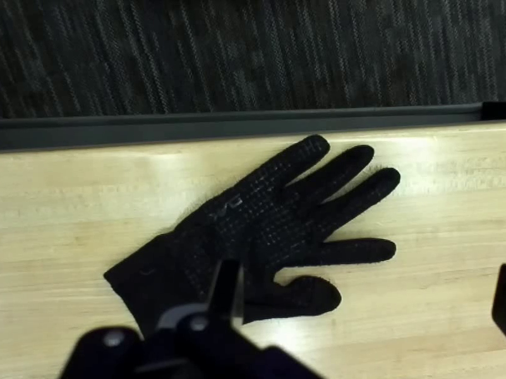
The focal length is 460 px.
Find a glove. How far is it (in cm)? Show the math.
Position in the image: (264, 225)
Endpoints: (227, 189), (312, 315)
Apparent size = √((312 − 227)² + (315 − 189)²) = 152 px
Actual size ≈ 12.1 cm
Depth = focal length × actual size ÷ apparent size = 460 × 12.1 ÷ 152 = 36.6 cm
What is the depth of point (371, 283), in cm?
39.5
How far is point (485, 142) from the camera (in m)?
0.37
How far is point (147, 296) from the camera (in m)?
0.35
